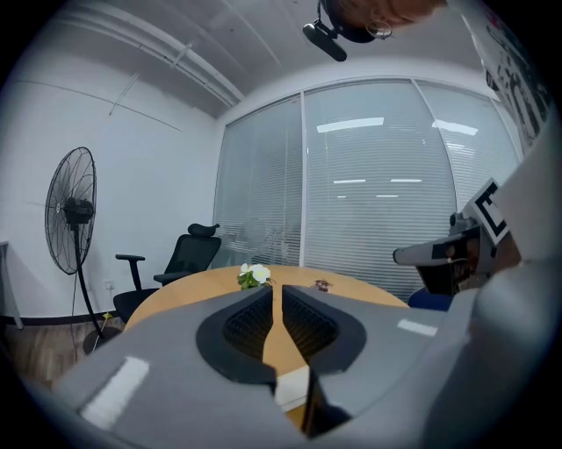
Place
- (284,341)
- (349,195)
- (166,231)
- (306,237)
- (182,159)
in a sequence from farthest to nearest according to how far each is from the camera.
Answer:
1. (182,159)
2. (166,231)
3. (306,237)
4. (349,195)
5. (284,341)

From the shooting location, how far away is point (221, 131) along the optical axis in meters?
1.564

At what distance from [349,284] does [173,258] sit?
57.33 inches

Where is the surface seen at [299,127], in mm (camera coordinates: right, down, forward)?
(210, -866, 1040)

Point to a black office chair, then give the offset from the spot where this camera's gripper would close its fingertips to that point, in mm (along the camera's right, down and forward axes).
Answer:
(184, 257), offset (-857, 270, 950)

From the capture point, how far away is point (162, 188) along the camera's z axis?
44.11 inches

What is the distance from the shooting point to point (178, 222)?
1.268 metres

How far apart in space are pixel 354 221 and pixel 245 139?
139.3cm

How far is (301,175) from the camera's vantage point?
101.1cm

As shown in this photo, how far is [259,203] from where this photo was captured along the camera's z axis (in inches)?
47.05

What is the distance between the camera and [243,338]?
0.069 metres

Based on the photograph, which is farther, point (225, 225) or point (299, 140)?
point (225, 225)

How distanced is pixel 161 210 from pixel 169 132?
3.016 ft

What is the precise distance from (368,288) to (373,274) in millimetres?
247

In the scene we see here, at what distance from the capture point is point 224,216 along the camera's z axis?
4.625 feet

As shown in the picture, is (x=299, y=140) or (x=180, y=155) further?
(x=180, y=155)

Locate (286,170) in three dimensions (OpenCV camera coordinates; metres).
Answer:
(0.085, -0.446, 1.081)

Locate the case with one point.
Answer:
[292, 386]

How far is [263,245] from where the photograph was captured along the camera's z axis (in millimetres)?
1149
